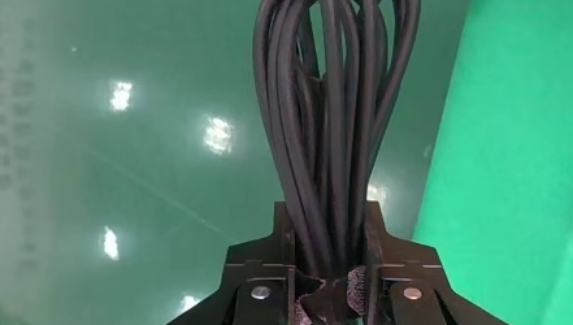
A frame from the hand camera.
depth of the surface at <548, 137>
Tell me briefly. The z-distance from the camera to the surface at <548, 137> is 37.4 centimeters.
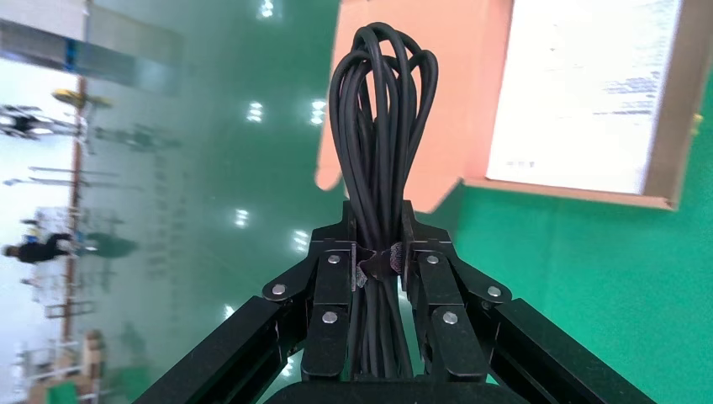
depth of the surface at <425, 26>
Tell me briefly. The z-distance from the camera to the surface at <425, 26> is 41.9 centimeters.
